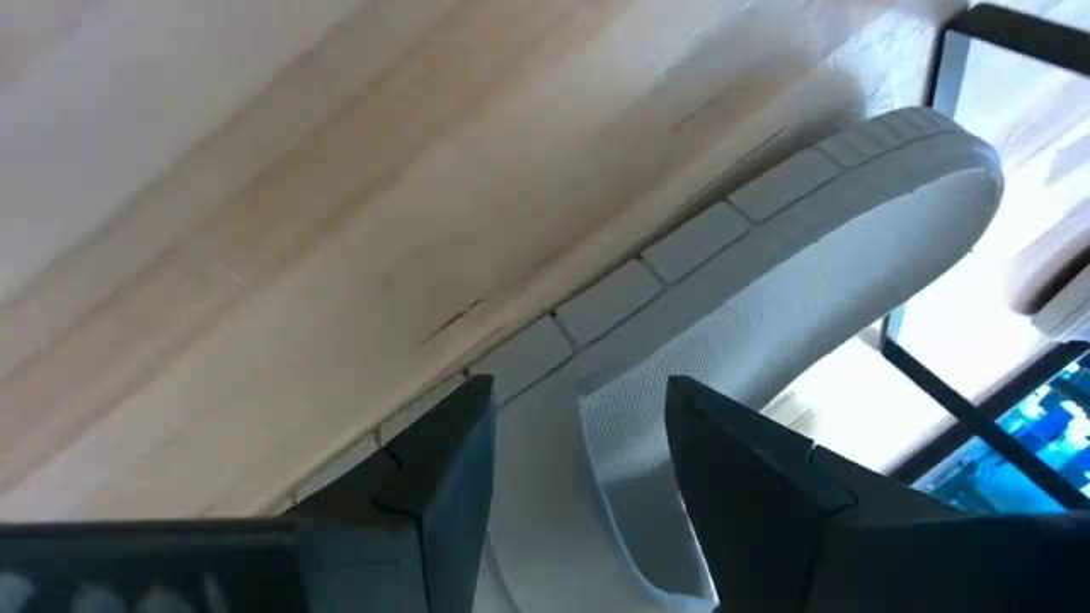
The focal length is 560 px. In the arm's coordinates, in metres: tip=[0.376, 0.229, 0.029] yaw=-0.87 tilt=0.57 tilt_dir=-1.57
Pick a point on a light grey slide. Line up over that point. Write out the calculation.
Light grey slide: at (869, 203)
Where the gripper would land: (526, 300)
Offset right in the image ≈ 0.075 m
Offset up in the image ≈ 0.021 m
Image right, in the arm's axes = (cos(yaw), sin(yaw)) = (cos(-0.87), sin(-0.87)) = (0.645, -0.764)
Image up, in the arm's axes = (-sin(yaw), cos(yaw)) = (0.764, 0.645)
Move = offset right × image right + offset up × image up = 0.075 × (0.645, -0.764) + 0.021 × (0.764, 0.645) = (0.064, -0.044) m
Goal = tip + move = (0.376, 0.229) + (0.064, -0.044) = (0.440, 0.185) m
Length of the move = √(0.064² + (-0.044)²) = 0.078 m
Lined up before the move (within 0.02 m)? 0.078 ≥ 0.02, so no
